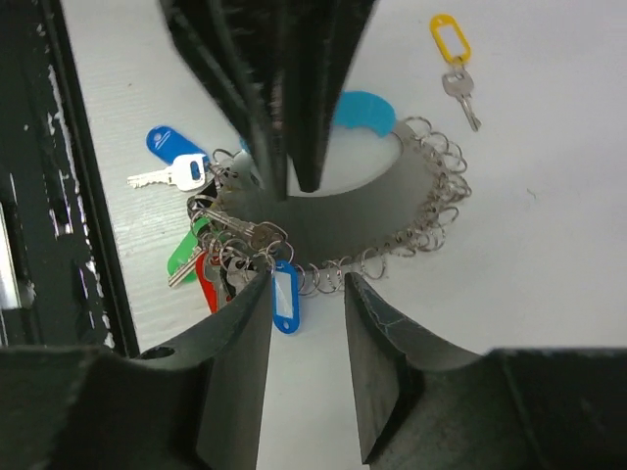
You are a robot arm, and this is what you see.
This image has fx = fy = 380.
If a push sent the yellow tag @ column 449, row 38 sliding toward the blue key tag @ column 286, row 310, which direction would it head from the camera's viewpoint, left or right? left
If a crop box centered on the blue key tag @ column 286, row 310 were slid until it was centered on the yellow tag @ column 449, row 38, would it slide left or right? right
